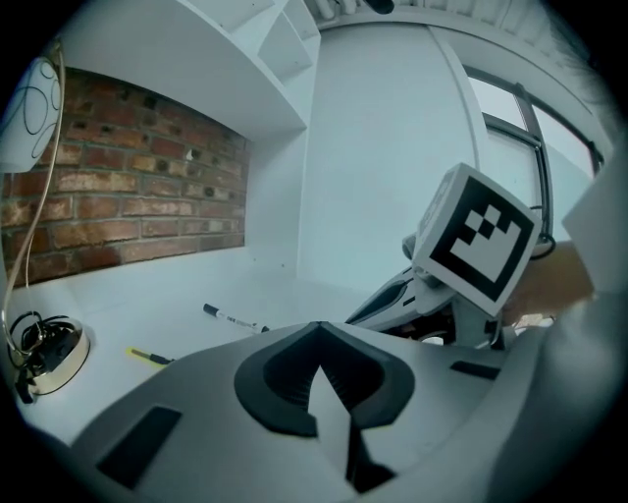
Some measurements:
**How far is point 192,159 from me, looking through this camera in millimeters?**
roughly 344 millimetres

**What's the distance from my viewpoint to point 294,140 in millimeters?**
roughly 424 millimetres

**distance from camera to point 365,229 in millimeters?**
roughly 407 millimetres

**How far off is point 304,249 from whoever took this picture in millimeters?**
roughly 471 millimetres

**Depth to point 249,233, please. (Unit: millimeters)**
roughly 531 millimetres

